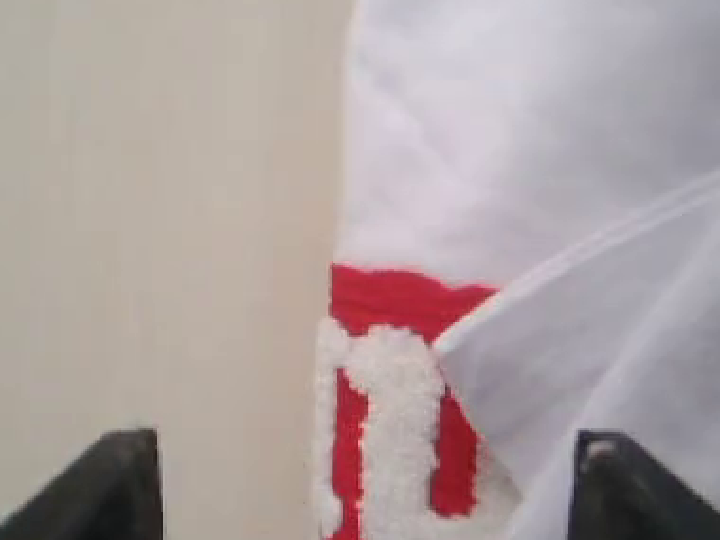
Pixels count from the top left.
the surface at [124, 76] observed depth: 27 cm
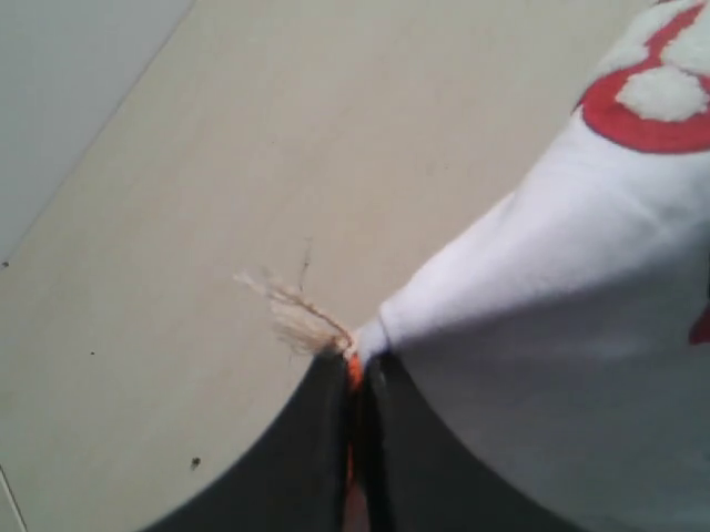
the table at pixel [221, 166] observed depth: 54 cm
